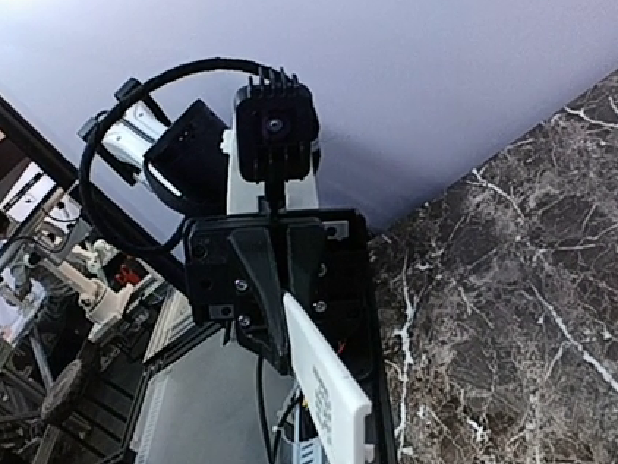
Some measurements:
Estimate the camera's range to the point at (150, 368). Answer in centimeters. 100.4 centimeters
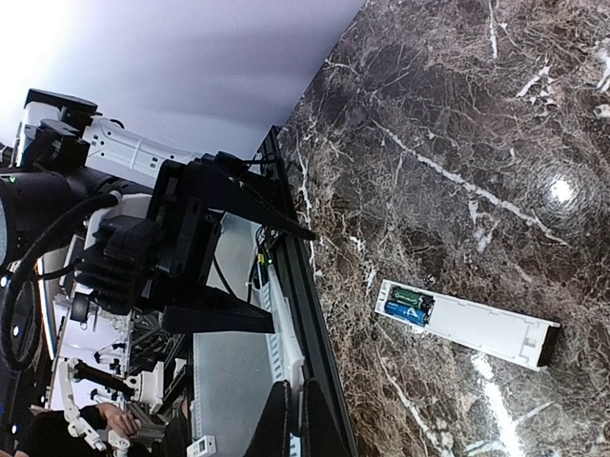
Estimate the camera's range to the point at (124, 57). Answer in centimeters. 52.1 centimeters
